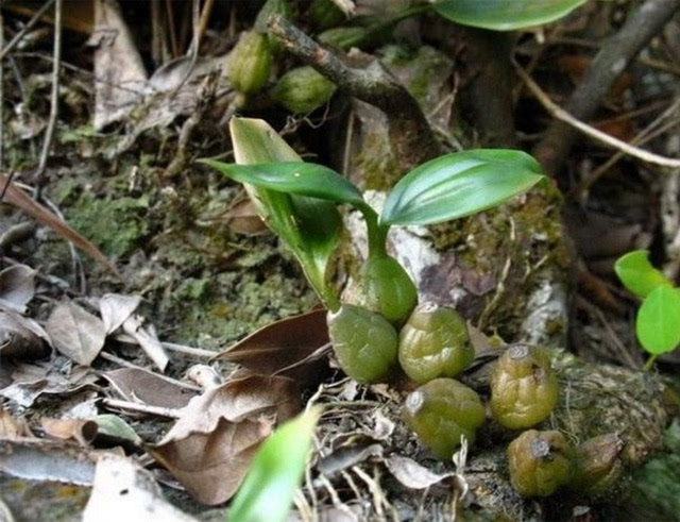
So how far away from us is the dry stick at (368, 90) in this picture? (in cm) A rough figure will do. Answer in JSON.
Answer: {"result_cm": 52}
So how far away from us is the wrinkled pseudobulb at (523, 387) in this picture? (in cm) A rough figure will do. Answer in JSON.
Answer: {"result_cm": 43}
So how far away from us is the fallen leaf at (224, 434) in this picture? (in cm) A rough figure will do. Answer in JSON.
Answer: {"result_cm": 43}
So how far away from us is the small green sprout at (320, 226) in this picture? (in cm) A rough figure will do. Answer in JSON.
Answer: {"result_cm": 46}
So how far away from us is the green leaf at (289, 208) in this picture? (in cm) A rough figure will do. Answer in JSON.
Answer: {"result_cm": 46}
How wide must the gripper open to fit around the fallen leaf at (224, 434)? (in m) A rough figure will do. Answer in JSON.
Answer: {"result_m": 0.03}
